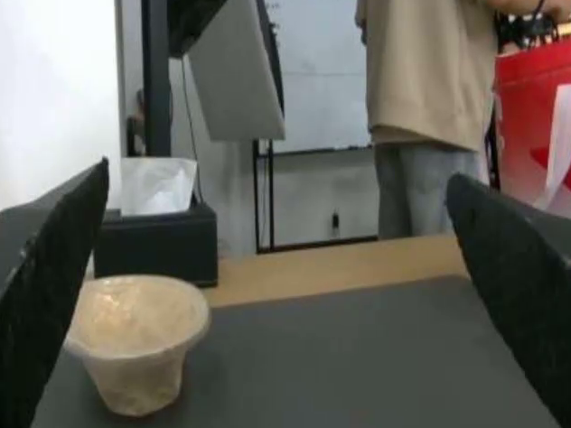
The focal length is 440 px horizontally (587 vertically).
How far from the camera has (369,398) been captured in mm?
450

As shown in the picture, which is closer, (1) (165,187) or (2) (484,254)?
(2) (484,254)

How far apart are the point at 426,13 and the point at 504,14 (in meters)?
0.188

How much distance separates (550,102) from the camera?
0.527m

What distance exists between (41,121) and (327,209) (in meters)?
2.650

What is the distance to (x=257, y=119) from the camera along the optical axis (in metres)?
1.987

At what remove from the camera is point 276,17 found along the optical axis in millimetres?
2885

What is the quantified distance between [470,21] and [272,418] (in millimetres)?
1077

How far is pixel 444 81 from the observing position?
1.214 metres

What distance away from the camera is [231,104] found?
6.669 ft

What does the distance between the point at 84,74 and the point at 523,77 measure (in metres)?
0.712

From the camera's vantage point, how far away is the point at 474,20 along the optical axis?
1.206 meters

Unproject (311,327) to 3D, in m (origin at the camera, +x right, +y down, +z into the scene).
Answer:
(0.033, 0.112, 0.595)

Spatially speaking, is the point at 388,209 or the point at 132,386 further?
the point at 388,209

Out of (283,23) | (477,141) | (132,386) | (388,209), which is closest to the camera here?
(132,386)

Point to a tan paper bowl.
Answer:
[139, 341]

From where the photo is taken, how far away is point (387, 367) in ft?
1.651

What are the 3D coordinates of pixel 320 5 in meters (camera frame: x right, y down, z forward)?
(0.232, -1.056, 2.954)
